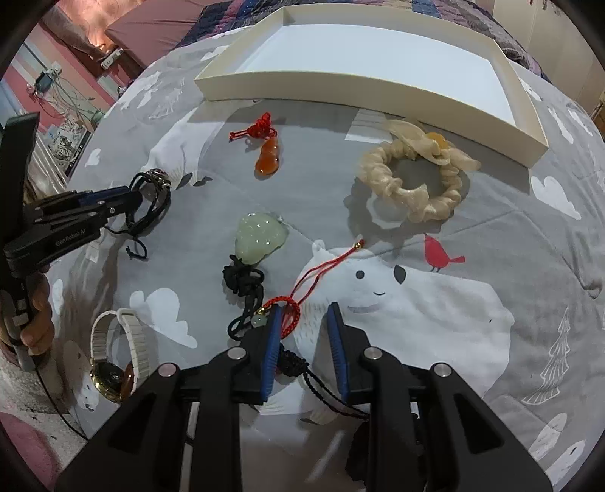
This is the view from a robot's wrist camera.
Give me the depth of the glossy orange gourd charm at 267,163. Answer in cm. About 15.6 centimeters from the camera.
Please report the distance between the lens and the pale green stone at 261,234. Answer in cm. Estimated at 14.3 centimeters.
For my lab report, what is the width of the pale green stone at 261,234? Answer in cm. About 3.3 centimeters across.
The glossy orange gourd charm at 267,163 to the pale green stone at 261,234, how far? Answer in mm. They're about 53 millimeters apart.
